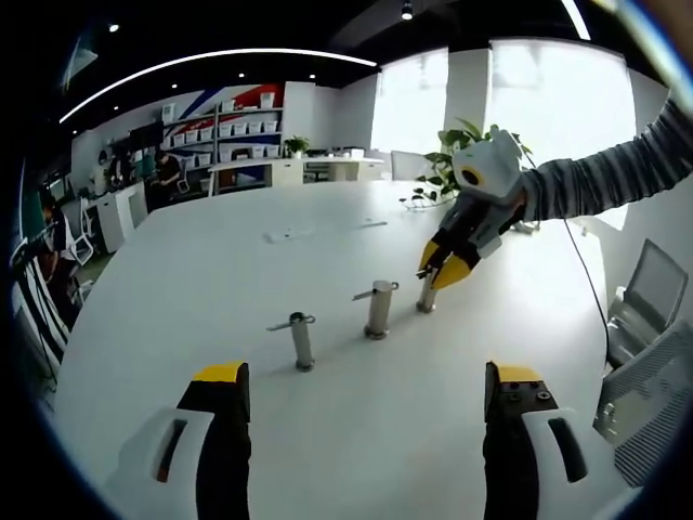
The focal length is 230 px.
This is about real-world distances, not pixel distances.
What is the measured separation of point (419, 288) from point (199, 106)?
5.86 m

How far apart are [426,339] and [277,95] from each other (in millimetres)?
5790

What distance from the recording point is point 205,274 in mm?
313

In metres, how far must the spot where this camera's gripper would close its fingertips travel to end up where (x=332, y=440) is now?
0.08

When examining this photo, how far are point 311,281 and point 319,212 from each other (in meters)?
0.34

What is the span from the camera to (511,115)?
5.785 ft

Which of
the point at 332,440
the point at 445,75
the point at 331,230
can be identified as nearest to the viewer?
the point at 332,440

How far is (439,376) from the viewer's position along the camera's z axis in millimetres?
198

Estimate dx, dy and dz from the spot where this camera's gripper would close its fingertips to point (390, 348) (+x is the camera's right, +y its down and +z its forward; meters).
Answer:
(0.026, 0.029, 0.114)

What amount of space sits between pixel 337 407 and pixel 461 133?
855mm

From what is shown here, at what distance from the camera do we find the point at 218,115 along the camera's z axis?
3.30 meters

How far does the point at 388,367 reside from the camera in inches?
8.18

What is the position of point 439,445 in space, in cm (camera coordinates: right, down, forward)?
(6.2, 14.4, 13.4)

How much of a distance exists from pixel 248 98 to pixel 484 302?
5.77 m

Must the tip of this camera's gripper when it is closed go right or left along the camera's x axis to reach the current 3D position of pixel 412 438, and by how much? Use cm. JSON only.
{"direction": "right", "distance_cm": 3.6}

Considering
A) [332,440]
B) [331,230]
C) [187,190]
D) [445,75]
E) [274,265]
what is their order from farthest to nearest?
[187,190], [445,75], [331,230], [274,265], [332,440]

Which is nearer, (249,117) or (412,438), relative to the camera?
(412,438)

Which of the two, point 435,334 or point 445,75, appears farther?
point 445,75

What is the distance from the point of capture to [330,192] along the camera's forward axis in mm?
869

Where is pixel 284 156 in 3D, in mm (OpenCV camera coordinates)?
(-1270, -1776, 3304)

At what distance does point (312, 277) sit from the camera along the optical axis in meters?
0.34

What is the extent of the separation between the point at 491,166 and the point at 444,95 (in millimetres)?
3389

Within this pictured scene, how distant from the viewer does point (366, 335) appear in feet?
0.80

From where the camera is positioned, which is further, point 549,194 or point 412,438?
point 549,194

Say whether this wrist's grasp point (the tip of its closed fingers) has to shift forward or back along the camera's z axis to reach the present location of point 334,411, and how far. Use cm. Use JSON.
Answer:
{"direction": "forward", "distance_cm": 4.7}

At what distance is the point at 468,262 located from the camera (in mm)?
238

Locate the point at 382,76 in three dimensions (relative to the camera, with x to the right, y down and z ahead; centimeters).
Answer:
(40.1, -366.2, 333.2)
